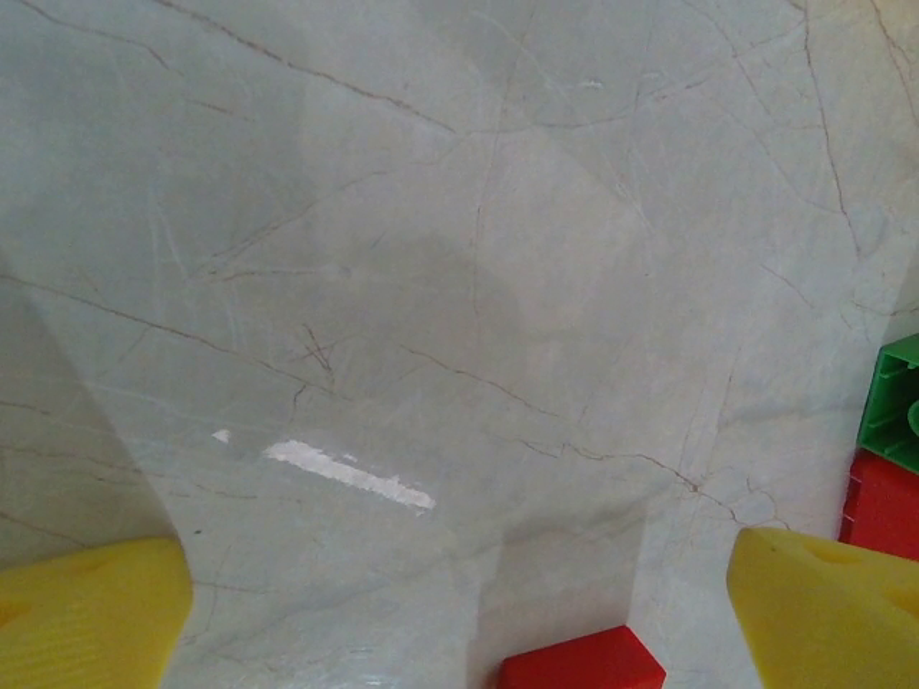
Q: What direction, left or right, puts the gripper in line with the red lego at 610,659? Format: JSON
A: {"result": "right"}
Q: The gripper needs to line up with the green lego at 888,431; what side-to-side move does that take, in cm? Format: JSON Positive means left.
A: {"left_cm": -12.3}
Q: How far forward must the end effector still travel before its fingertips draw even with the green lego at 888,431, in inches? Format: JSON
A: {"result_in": 2.5}
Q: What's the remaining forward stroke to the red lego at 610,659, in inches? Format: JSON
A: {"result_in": 0.9}
